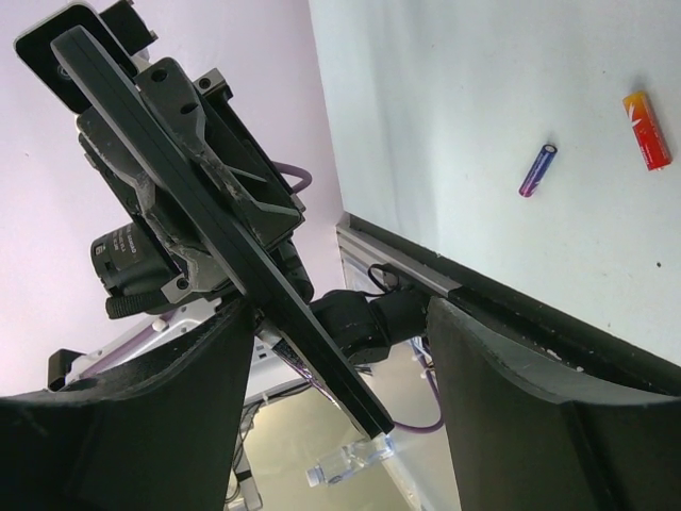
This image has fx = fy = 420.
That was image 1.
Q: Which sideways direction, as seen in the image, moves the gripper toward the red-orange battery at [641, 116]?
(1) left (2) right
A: 2
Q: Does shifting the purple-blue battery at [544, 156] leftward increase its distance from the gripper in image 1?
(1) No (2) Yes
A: 1
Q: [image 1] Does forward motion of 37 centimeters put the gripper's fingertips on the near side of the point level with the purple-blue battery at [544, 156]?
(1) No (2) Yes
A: 1
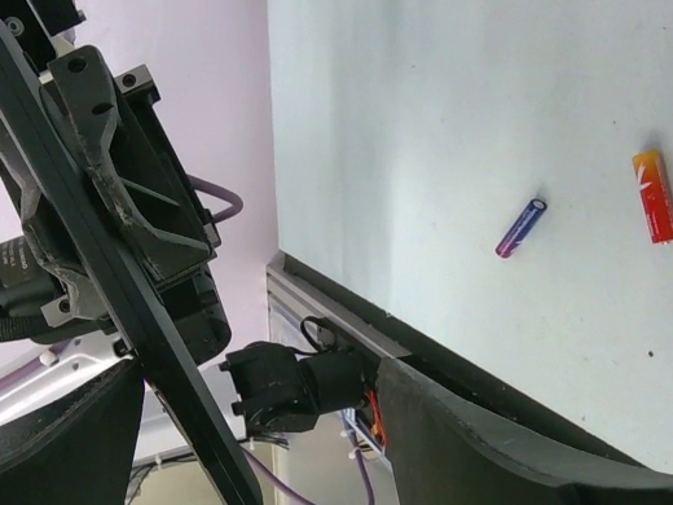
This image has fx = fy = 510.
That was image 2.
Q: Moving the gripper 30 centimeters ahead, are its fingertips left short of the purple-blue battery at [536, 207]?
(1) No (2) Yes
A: 1
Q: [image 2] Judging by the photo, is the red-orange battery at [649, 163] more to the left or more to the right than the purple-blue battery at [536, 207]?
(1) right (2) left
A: 1
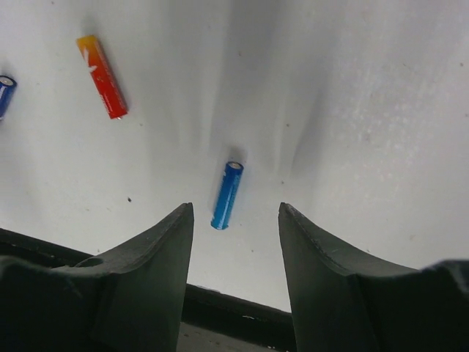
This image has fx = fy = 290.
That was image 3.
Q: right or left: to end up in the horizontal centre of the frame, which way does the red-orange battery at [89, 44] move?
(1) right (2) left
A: 1
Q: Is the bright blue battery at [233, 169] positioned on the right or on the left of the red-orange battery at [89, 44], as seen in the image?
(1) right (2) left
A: 1
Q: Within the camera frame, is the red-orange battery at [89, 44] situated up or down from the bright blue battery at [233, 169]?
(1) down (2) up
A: 2
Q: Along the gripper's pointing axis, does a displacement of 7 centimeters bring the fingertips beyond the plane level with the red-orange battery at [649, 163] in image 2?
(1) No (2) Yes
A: 1
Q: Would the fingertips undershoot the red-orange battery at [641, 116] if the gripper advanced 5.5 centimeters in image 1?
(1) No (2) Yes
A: 2
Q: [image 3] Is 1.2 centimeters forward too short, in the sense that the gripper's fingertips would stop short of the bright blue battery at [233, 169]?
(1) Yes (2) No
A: 1
